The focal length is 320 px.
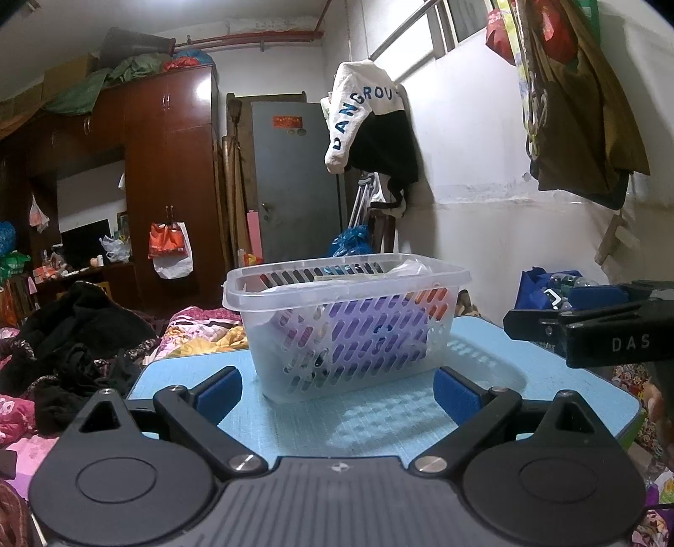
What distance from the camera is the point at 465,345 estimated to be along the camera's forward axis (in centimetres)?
44.6

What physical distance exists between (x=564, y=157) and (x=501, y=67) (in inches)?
23.19

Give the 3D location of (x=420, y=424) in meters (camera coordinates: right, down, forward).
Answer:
(0.081, 0.123, 0.282)

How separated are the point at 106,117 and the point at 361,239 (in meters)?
2.381

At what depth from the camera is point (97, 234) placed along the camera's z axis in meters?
2.188

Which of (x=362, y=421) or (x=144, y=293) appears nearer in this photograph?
(x=362, y=421)

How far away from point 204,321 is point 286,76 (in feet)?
8.741

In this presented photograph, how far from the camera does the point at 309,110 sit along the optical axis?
252.9 cm

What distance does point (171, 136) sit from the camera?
1.997 m

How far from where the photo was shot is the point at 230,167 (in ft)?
8.262

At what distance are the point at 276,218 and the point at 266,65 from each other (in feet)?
5.452

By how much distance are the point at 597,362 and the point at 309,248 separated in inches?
111.13

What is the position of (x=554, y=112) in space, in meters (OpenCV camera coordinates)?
(0.430, -0.367, 0.424)

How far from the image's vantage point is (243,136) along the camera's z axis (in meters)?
2.552

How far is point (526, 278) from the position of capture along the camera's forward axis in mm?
764

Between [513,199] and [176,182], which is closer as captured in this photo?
[513,199]

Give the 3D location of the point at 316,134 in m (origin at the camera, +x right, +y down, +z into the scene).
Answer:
(-0.187, -1.513, 2.611)

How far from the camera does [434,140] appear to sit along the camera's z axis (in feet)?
4.109

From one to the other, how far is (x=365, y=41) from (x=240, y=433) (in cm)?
234.6

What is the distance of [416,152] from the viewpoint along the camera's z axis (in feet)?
4.637

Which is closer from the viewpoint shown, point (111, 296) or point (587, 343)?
point (587, 343)

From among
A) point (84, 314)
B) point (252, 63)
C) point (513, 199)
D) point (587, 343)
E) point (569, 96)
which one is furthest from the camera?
point (252, 63)

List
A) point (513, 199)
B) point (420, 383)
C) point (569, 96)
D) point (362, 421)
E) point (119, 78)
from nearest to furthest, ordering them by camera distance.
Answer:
1. point (362, 421)
2. point (420, 383)
3. point (569, 96)
4. point (513, 199)
5. point (119, 78)
